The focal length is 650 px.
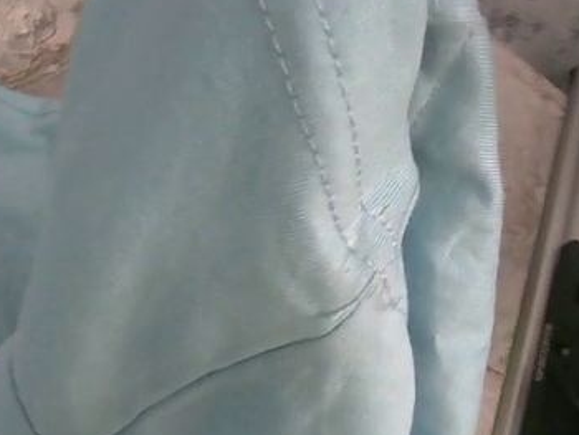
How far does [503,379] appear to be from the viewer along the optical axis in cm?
38.2

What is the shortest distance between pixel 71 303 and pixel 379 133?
5.9cm

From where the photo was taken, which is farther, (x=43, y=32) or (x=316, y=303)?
(x=43, y=32)

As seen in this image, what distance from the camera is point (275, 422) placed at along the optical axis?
0.110 meters

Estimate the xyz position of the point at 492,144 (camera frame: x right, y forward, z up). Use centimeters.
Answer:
(3.2, 10.6, 1.1)

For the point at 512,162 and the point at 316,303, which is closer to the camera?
the point at 316,303

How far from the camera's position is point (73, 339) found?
112mm

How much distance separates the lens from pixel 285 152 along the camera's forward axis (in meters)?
0.088

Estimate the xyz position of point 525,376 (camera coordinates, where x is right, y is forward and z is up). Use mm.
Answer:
(140, 388, -95)

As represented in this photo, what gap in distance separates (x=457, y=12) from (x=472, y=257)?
44 mm

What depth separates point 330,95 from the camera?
8.5 centimetres

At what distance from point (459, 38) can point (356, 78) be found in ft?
0.060

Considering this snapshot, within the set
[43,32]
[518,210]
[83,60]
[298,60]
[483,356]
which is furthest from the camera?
[518,210]

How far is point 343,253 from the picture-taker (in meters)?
0.095

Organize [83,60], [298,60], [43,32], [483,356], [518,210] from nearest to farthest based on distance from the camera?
[298,60] → [83,60] → [483,356] → [43,32] → [518,210]

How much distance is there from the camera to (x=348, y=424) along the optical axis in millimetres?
109

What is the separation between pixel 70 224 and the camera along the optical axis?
0.352ft

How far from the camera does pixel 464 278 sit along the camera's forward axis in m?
0.118

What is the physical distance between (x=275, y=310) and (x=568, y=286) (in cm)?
38.9

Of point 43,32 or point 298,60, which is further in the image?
point 43,32

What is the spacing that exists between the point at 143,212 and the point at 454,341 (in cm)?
6.3

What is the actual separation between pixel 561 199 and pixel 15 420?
0.444m

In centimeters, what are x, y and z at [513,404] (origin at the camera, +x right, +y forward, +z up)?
(13.0, 37.5, -10.8)
